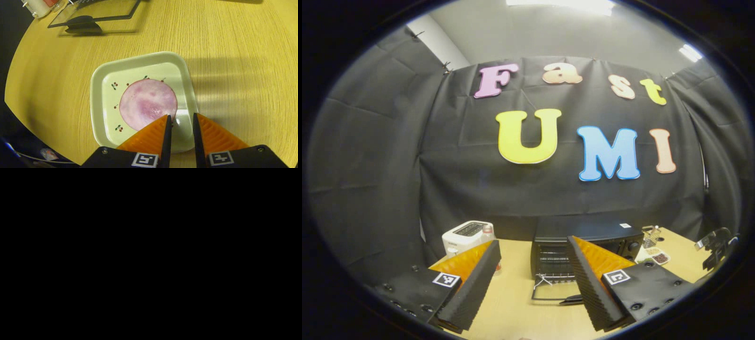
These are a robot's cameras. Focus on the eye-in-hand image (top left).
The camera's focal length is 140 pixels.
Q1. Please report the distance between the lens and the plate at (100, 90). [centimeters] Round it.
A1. Looks like 22 centimeters.

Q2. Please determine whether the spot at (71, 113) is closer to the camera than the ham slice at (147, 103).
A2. no

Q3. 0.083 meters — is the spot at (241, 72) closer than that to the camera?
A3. no

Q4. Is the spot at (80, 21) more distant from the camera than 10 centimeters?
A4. yes

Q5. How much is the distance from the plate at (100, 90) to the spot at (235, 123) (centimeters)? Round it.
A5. Straight line: 20 centimeters.

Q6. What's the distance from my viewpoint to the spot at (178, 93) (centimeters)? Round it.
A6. It's 18 centimeters away.

